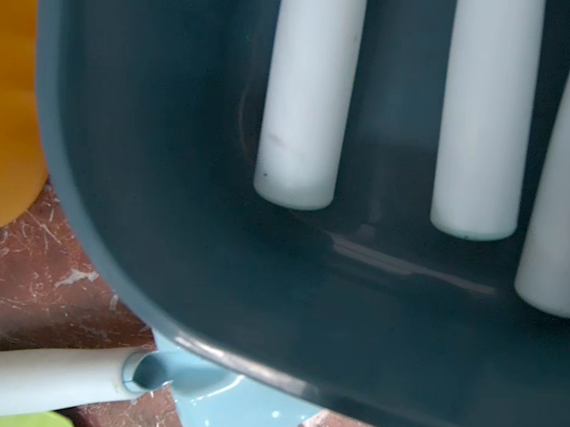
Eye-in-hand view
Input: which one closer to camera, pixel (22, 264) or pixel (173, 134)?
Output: pixel (173, 134)
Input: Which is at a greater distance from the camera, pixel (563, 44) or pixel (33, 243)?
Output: pixel (33, 243)
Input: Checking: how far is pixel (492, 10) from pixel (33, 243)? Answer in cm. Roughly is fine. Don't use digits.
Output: twenty centimetres
